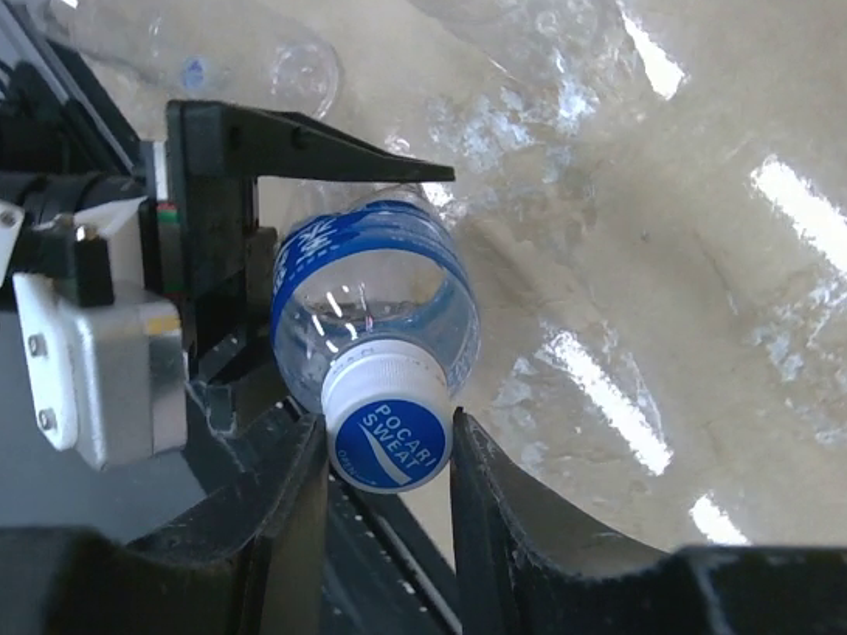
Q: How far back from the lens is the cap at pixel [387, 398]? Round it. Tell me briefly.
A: 13 centimeters, roughly.
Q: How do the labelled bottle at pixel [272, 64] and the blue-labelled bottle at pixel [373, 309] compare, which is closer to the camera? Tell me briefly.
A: The blue-labelled bottle is closer to the camera.
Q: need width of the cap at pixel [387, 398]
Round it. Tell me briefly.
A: The cap at pixel [387, 398]: about 3 centimeters.
